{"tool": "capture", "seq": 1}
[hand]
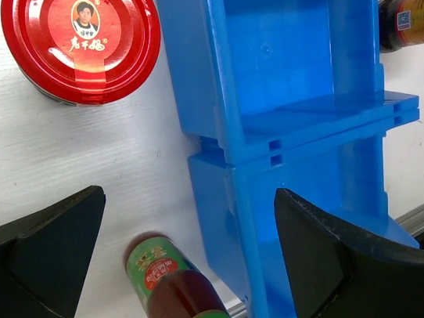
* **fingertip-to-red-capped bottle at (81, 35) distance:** 8.5 cm
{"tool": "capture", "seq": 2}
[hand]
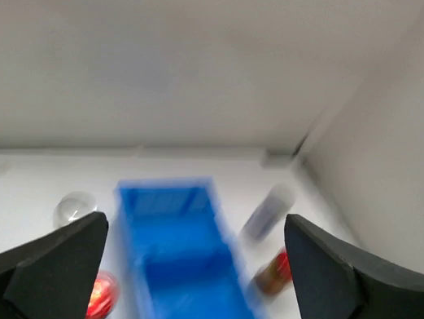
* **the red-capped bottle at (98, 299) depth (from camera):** 45.7 cm
